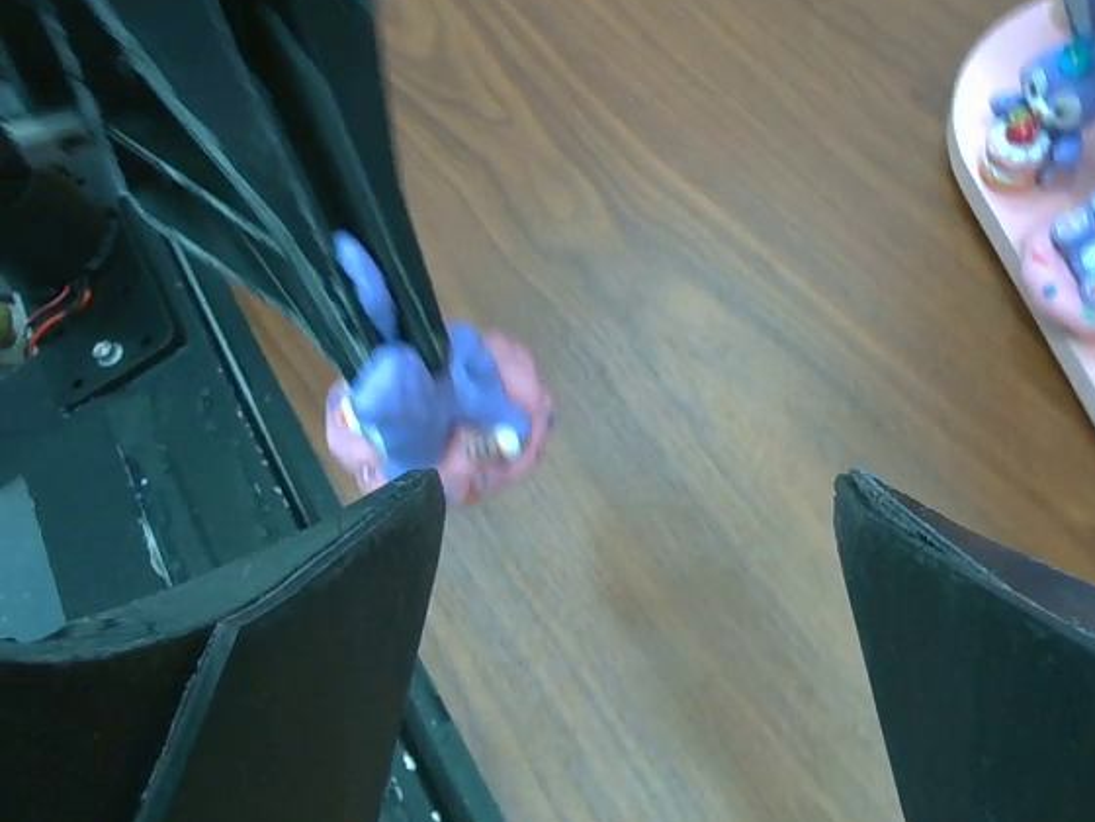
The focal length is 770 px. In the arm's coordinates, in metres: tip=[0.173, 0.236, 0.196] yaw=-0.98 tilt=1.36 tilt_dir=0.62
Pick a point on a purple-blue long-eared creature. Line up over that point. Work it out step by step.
Purple-blue long-eared creature: pixel (411, 410)
Going straight down, the gripper lands at: (707, 643)
Gap right in the image ≈ -0.046 m
Gap up in the image ≈ 0.018 m
Image right, in the arm's axes = (cos(yaw), sin(yaw)) = (cos(-0.98), sin(-0.98)) = (0.557, -0.830)
Image up, in the arm's axes = (-sin(yaw), cos(yaw)) = (0.830, 0.557)
Move = gap right × image right + gap up × image up = -0.046 × (0.557, -0.830) + 0.018 × (0.830, 0.557) = (-0.011, 0.048) m
Goal = tip + move = (0.173, 0.236) + (-0.011, 0.048) = (0.162, 0.284) m
Length of the move = √((-0.011)² + 0.048²) = 0.049 m
Lined up before the move (within 0.02 m)? 0.049 ≥ 0.02, so no
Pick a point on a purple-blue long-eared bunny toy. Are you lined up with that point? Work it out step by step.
Purple-blue long-eared bunny toy: pixel (1066, 91)
Going straight down, the gripper lands at: (707, 643)
Gap right in the image ≈ 0.158 m
Gap up in the image ≈ 0.192 m
Image right, in the arm's axes = (cos(yaw), sin(yaw)) = (cos(-0.98), sin(-0.98)) = (0.557, -0.830)
Image up, in the arm's axes = (-sin(yaw), cos(yaw)) = (0.830, 0.557)
Move = gap right × image right + gap up × image up = 0.158 × (0.557, -0.830) + 0.192 × (0.830, 0.557) = (0.247, -0.024) m
Goal = tip + move = (0.173, 0.236) + (0.247, -0.024) = (0.420, 0.212) m
Length of the move = √(0.247² + (-0.024)²) = 0.248 m
Lined up (within 0.02 m)? 0.248 ≥ 0.02, so no
